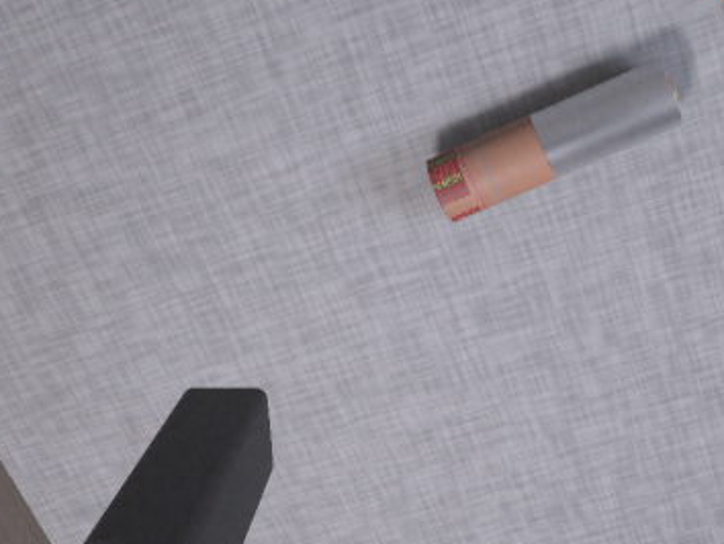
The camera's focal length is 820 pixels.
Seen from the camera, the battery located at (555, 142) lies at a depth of 20.1 cm.
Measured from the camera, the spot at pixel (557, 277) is 23.3 cm away.
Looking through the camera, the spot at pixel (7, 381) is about 27.4 cm away.
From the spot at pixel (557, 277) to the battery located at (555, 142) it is 4.8 cm.
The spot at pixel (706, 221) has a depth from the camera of 22.0 cm.
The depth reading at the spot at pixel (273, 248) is 24.3 cm.
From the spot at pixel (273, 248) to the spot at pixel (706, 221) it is 12.4 cm.
